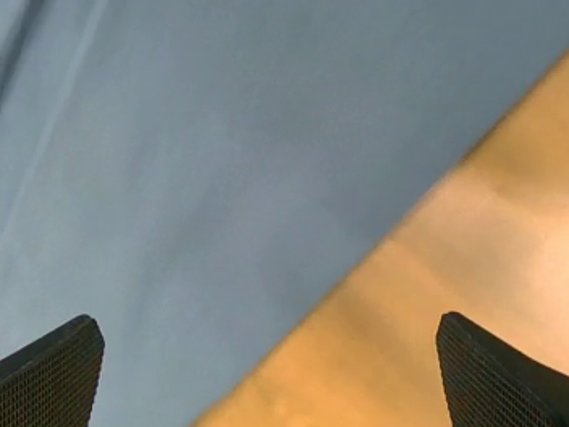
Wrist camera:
### tcp to the blue cloth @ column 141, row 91 along the approach axis, how far
No need to be exact. Reply in plain English.
It's 10 cm.

### What direction, left or right, puts the gripper in line with the blue cloth? Reply in plain English.
My answer: left.

